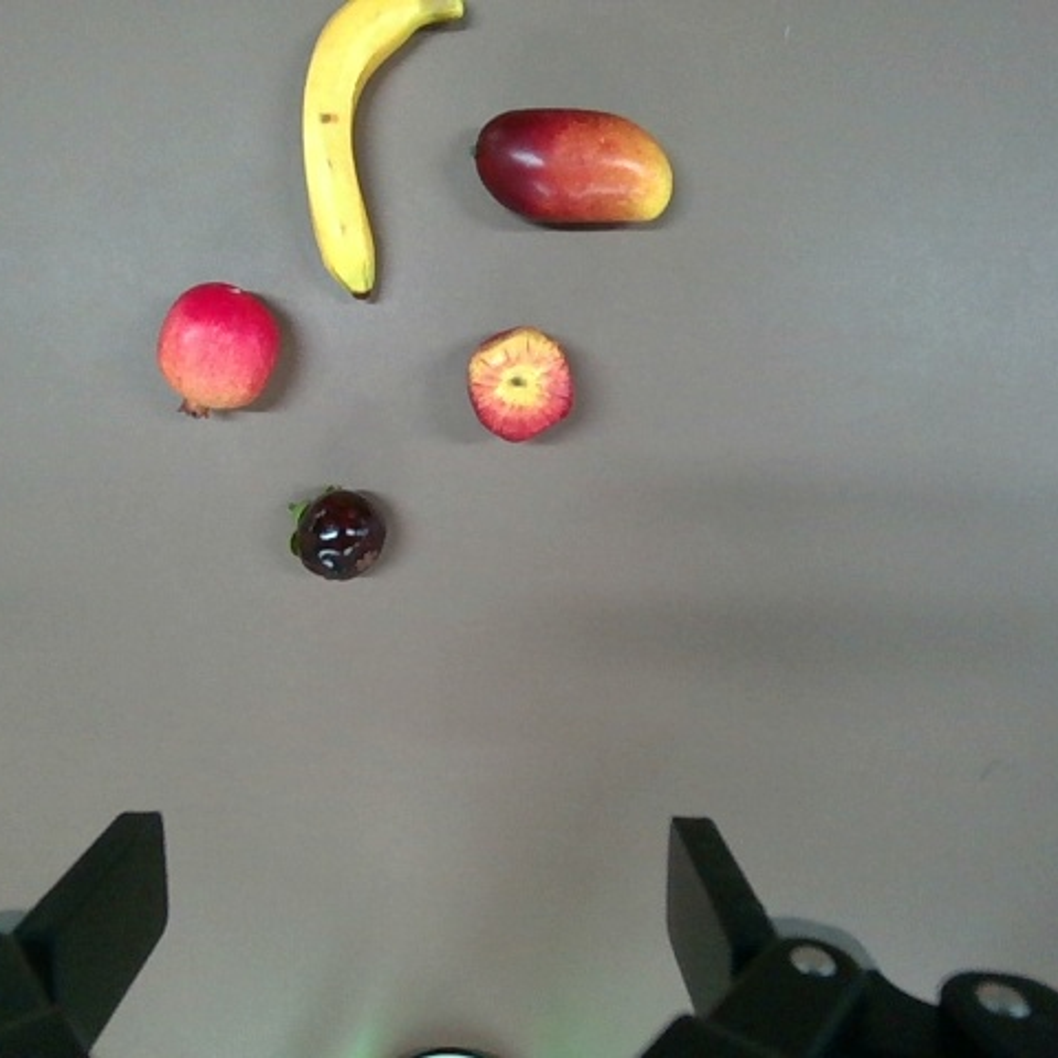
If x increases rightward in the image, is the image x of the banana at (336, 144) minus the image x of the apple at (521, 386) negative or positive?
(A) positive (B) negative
B
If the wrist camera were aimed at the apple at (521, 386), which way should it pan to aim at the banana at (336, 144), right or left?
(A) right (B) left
B
